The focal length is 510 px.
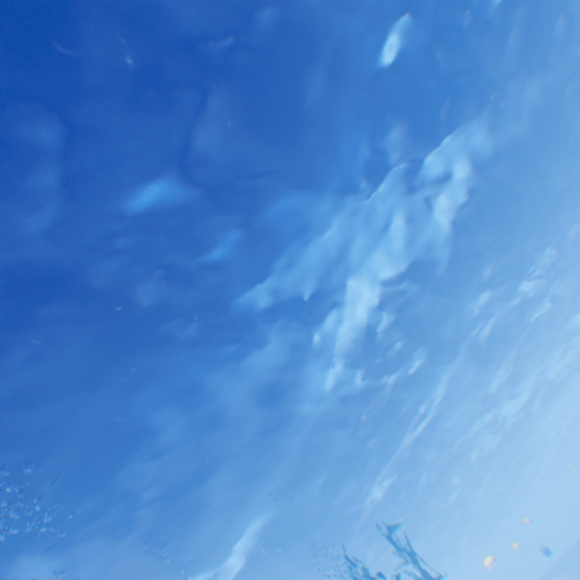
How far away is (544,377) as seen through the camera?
115 feet

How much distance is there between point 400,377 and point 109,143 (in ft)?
51.1

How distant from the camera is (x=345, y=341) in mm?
16827

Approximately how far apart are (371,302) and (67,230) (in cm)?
1036

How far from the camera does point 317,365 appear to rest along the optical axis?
53.8 ft

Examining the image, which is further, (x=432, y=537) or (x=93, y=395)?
(x=432, y=537)

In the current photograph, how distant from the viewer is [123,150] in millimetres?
8833

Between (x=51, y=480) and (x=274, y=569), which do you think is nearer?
(x=51, y=480)

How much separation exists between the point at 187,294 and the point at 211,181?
102 inches

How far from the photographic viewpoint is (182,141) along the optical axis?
9.55 metres

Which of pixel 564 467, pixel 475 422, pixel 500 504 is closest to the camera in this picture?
pixel 475 422

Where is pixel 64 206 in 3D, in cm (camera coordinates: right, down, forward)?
(-392, -143, 853)

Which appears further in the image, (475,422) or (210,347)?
(475,422)

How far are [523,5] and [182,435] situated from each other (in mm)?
14281

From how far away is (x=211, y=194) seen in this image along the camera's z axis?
10549 millimetres

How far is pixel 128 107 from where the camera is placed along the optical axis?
8565 millimetres

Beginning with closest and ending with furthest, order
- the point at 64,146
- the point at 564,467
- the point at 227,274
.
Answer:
the point at 64,146, the point at 227,274, the point at 564,467

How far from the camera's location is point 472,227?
1865 cm

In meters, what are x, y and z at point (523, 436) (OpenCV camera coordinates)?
(17.09, 11.13, 40.13)

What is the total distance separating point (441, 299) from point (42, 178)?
50.4 ft

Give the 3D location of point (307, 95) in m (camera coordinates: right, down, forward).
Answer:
(0.29, -4.00, 11.08)

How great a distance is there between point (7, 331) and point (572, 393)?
146 feet

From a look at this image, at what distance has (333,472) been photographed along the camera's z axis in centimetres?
2125
